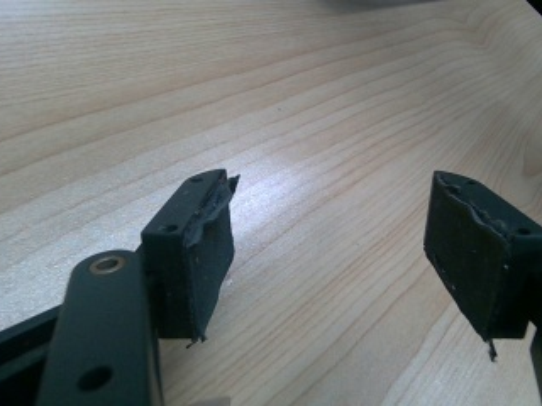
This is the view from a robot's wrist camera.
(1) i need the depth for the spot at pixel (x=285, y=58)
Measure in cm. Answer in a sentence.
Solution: Measured from the camera, the spot at pixel (x=285, y=58) is 19.2 centimeters away.
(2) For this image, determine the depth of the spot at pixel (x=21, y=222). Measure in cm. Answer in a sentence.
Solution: The spot at pixel (x=21, y=222) appears at a camera distance of 11.4 centimeters.
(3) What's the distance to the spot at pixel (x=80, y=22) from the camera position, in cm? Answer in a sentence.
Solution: The z-distance from the camera to the spot at pixel (x=80, y=22) is 15.7 centimeters.
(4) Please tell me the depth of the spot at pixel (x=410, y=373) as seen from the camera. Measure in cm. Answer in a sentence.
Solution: The estimated depth of the spot at pixel (x=410, y=373) from the camera is 12.9 centimeters.
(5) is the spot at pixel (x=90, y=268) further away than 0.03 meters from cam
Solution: yes
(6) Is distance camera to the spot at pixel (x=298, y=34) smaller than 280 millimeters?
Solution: yes
